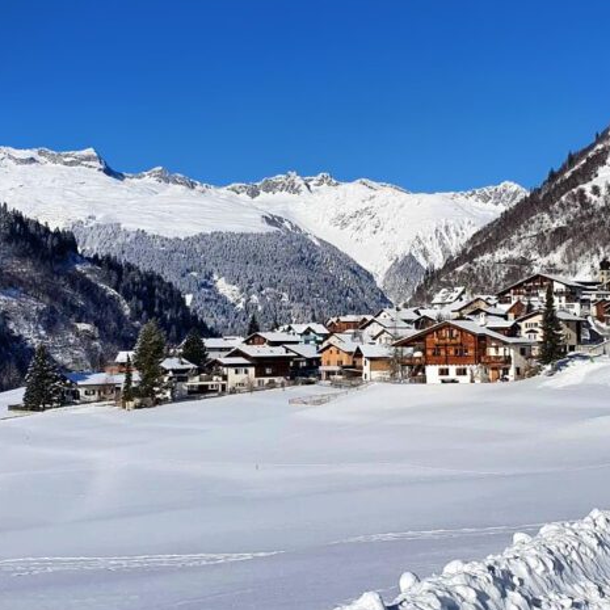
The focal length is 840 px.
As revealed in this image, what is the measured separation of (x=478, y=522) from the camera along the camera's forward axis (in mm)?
21645

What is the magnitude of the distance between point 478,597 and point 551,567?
6.30 ft

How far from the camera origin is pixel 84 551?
995 inches

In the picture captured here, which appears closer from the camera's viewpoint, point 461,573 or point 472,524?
point 461,573

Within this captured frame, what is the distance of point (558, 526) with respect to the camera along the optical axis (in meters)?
13.9

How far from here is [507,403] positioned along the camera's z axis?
64.8 meters

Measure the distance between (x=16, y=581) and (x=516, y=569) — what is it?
13.4 metres

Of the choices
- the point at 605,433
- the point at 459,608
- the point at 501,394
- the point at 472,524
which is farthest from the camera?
the point at 501,394

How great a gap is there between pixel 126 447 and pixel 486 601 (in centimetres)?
5585

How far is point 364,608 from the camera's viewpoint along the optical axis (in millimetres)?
8852

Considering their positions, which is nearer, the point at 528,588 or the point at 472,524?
the point at 528,588

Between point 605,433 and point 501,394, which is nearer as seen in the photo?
point 605,433

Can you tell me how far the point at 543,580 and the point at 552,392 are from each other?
59075 millimetres

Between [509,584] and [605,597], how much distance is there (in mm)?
1754

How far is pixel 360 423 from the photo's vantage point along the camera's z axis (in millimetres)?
65689

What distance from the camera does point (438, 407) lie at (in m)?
68.8

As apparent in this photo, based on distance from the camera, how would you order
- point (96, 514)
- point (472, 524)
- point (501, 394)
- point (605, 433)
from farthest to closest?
point (501, 394), point (605, 433), point (96, 514), point (472, 524)

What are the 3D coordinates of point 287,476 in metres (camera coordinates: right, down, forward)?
(-0.74, 8.08, 40.38)

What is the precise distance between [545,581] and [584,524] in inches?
126

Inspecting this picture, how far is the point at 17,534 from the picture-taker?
31.2m

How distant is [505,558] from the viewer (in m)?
11.4

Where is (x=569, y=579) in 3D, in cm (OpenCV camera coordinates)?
(361, 373, 1143)

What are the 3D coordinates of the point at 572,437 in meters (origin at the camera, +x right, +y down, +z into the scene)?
(14.91, 7.40, 46.40)
